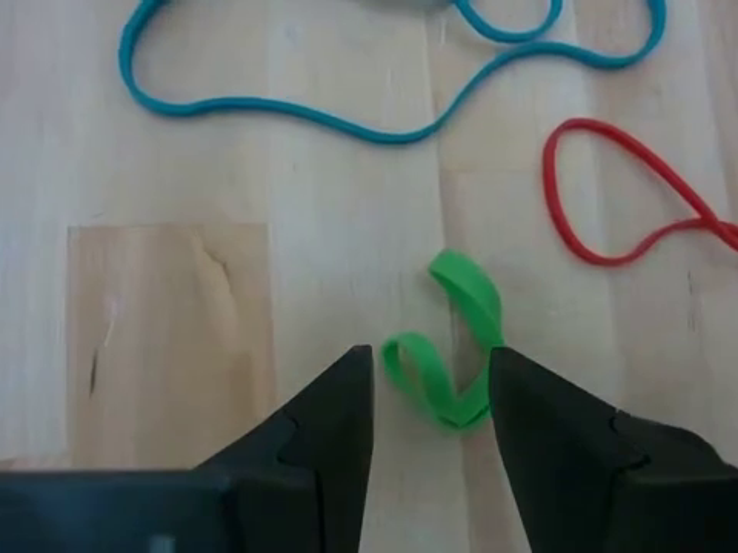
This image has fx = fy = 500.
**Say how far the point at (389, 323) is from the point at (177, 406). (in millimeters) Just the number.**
51

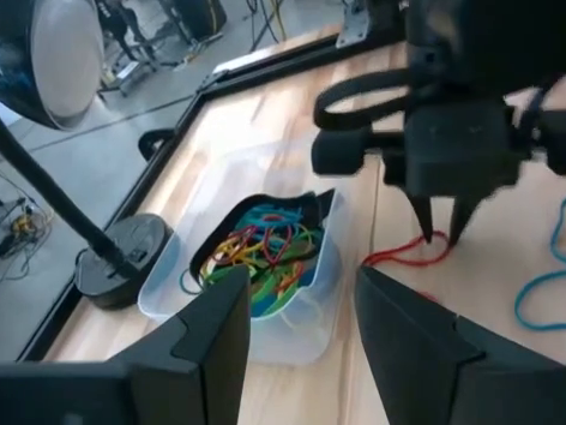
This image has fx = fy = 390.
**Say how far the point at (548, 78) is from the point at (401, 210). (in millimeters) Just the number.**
205

